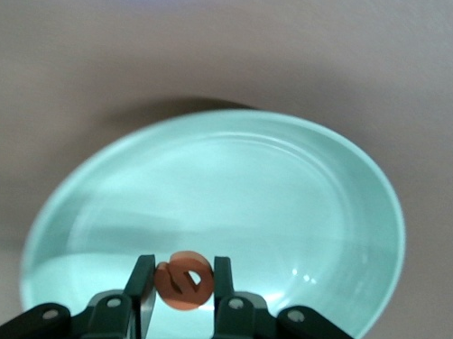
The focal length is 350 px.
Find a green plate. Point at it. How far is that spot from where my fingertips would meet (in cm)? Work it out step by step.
Where the fingertips would meet: at (185, 278), depth: about 16.4 cm
Green plate: at (270, 190), depth: about 18.4 cm
Forward = object depth - fingertip depth = 18.4 - 16.4 = 2.0 cm
Right of the fingertips: about 4.3 cm
Down from the fingertips: about -3.9 cm
Straight-line distance = sqrt(forward^2 + right^2 + down^2) = sqrt(2.0^2 + 4.3^2 + (-3.9)^2) = 6.1 cm
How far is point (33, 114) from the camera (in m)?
0.158
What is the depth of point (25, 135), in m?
0.161
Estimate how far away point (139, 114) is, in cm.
16.4
